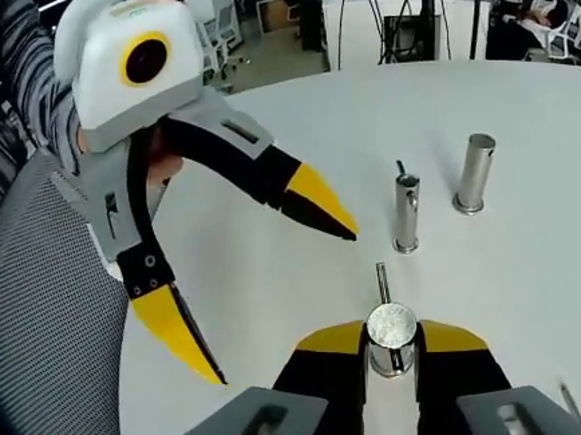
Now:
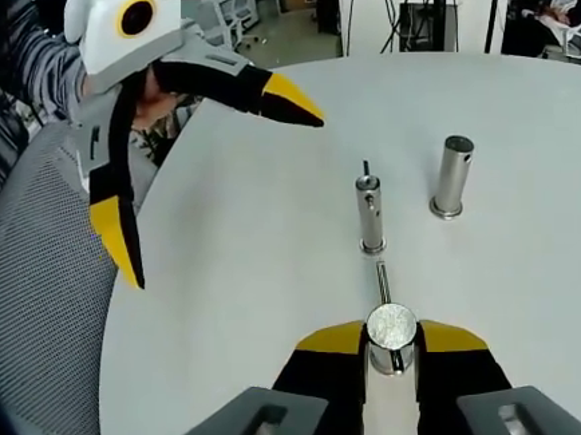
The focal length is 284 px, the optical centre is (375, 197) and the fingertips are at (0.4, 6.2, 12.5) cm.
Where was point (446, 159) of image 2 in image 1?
[470, 156]
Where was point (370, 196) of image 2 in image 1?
[411, 192]
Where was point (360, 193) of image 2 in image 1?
[402, 189]
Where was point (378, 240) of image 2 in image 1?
[411, 238]
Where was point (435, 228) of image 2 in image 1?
[460, 223]
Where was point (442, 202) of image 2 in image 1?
[465, 199]
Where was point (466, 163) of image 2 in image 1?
[489, 159]
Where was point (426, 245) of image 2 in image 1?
[451, 241]
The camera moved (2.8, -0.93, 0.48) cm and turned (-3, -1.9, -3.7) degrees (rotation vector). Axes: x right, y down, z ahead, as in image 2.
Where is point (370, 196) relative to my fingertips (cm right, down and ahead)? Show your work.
In image 1: (411, 192)
Lens distortion: small
With the camera's turn undone = (411, 192) rotated by (3, 1.9, 3.7) degrees = (421, 180)
Shift in x = 421 - 370 = 51 px
Pixels from centre = 421 - 375 = 46 px
Depth = (focal length * move right - pixels from centre * move ahead) / shift = (284 * 2.8 - 46 * 0.48) / 51 = (795.2 - 22.08) / 51 = 773.12 / 51 = 15.2 cm
Right of the camera = (x - centre x) * depth / focal length = (370 - 375) * 15.2 / 284 = -0.3 cm
Down from the camera = (y - centre y) * depth / focal length = (196 - 197) * 15.2 / 284 = -0.1 cm
From the fingertips = (right, down, depth) - fingertips = (-0.3, -0.1, 15.2) - (0.4, 6.2, 12.5) = (-0.7, -6.3, 2.7) cm
Between the fingers? no
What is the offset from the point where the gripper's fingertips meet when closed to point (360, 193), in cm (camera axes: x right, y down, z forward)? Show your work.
In image 1: (402, 189)
Lens distortion: small
With the camera's turn undone = (402, 189) rotated by (3, 1.9, 3.7) degrees = (413, 176)
Shift in x = 413 - 360 = 53 px
Pixels from centre = 413 - 375 = 38 px
Depth = (focal length * move right - pixels from centre * move ahead) / shift = (284 * 2.8 - 38 * 0.48) / 53 = (795.2 - 18.24) / 53 = 776.96 / 53 = 14.7 cm
Right of the camera = (x - centre x) * depth / focal length = (360 - 375) * 14.7 / 284 = -0.8 cm
Down from the camera = (y - centre y) * depth / focal length = (193 - 197) * 14.7 / 284 = -0.2 cm
From the fingertips = (right, down, depth) - fingertips = (-0.8, -0.2, 14.7) - (0.4, 6.2, 12.5) = (-1.2, -6.4, 2.2) cm
Between the fingers? no
